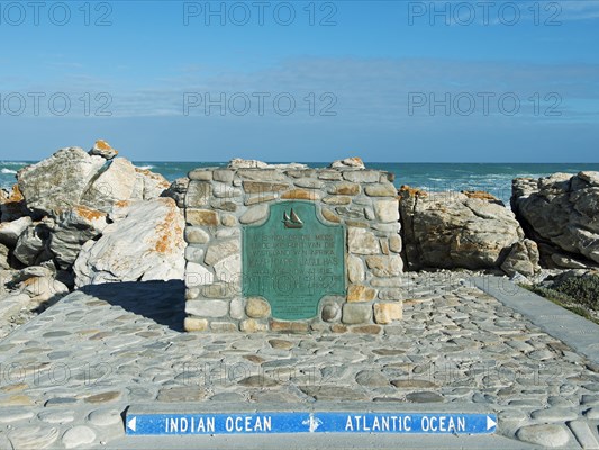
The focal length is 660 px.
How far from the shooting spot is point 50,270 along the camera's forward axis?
12752 millimetres

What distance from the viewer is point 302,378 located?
5.39 metres

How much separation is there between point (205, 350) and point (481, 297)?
14.1ft

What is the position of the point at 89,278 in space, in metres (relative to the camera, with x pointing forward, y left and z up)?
(10.70, 3.41, -0.87)

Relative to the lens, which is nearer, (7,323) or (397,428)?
(397,428)

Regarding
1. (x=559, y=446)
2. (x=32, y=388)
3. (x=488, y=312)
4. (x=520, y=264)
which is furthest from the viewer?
(x=520, y=264)

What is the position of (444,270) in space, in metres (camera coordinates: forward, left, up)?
(14.16, -3.10, -0.97)

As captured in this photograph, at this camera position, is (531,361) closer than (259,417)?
No

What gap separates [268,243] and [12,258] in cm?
994

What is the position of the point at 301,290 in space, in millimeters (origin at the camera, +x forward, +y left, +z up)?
(6805, -23, -677)

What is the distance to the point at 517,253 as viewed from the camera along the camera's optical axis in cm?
1357

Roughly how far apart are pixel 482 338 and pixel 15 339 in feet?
15.4

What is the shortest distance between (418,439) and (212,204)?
3.24 metres

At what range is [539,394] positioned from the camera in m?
5.06

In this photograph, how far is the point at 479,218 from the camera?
1433 centimetres

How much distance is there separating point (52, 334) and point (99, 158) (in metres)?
9.24

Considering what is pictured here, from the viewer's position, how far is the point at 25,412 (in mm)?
4615

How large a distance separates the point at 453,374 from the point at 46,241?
1042 centimetres

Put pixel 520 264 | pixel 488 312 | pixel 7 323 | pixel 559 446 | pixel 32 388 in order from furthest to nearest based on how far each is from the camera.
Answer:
pixel 520 264
pixel 7 323
pixel 488 312
pixel 32 388
pixel 559 446

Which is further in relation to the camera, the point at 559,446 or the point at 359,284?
the point at 359,284

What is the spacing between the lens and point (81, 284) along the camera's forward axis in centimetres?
1073

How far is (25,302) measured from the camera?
10452 millimetres

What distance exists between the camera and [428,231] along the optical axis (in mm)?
14566
